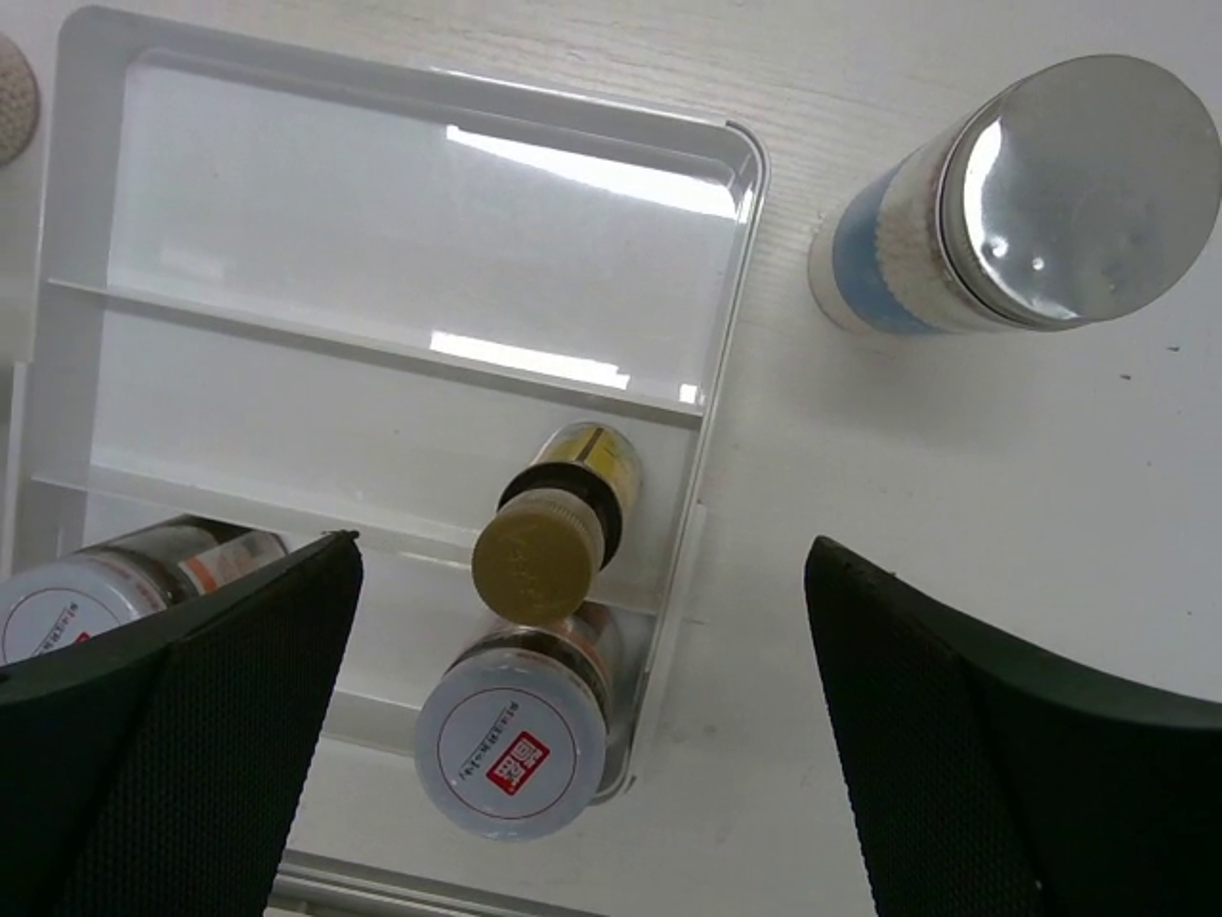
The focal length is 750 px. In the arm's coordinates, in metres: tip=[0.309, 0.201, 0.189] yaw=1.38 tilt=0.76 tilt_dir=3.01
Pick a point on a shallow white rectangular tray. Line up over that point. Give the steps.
Shallow white rectangular tray: at (337, 281)
Where the gripper would land: (590, 526)
Gap right in the image ≈ -0.120 m
Gap up in the image ≈ 0.073 m
Image right, in the arm's axes = (cos(yaw), sin(yaw)) = (cos(1.38), sin(1.38)) = (0.190, 0.982)
Image up, in the arm's axes = (-sin(yaw), cos(yaw)) = (-0.982, 0.190)
Move = gap right * image right + gap up * image up = -0.120 * (0.190, 0.982) + 0.073 * (-0.982, 0.190) = (-0.094, -0.104) m
Goal = tip + move = (0.309, 0.201) + (-0.094, -0.104) = (0.215, 0.097) m
Length of the move = sqrt((-0.094)^2 + (-0.104)^2) = 0.140 m
Lined up before moving (within 0.02 m)? 0.140 >= 0.02, so no
